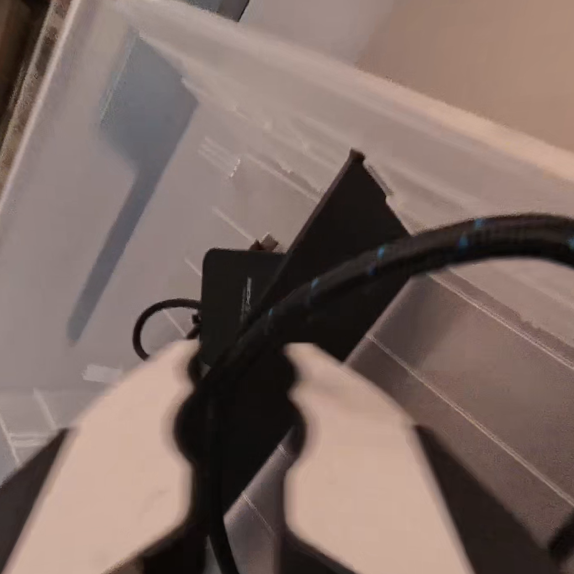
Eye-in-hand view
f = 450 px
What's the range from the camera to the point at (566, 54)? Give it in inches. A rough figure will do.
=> 7 inches
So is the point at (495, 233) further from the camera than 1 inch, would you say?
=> yes
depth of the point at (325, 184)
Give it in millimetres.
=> 225 millimetres
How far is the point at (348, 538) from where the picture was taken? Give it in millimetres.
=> 65 millimetres
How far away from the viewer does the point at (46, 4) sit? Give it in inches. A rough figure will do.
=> 92 inches
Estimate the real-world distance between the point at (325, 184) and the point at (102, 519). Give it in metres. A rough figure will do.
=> 0.19 metres
